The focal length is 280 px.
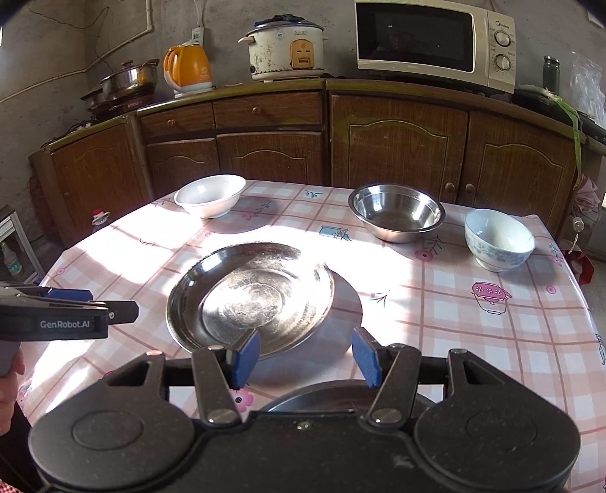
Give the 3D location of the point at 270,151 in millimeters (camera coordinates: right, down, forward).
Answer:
(-103, -362, 831)

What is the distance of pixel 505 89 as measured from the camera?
514 millimetres

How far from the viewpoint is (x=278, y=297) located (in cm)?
37.0

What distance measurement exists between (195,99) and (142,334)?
816mm

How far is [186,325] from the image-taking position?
1.058 feet

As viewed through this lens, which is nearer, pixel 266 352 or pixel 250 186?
pixel 266 352

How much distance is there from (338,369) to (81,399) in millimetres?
259

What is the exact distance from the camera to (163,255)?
46.1 centimetres

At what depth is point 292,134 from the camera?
0.78 m

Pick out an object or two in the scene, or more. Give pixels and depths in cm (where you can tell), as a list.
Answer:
- large steel plate (252, 296): 37.7 cm
- steel bowl (396, 212): 50.4 cm
- microwave (436, 42): 52.0 cm
- blue-patterned bowl (499, 239): 41.1 cm
- white bowl (210, 195)

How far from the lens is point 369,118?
668 millimetres

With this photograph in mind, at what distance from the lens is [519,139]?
52.9 centimetres

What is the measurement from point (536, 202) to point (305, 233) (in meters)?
0.69

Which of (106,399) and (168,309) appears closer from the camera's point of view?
(106,399)

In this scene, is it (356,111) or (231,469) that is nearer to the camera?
(231,469)

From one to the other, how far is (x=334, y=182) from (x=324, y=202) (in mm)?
269

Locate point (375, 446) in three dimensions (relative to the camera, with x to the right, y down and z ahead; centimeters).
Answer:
(1.4, 3.5, 4.6)

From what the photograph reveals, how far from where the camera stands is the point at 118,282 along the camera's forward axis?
0.41 meters
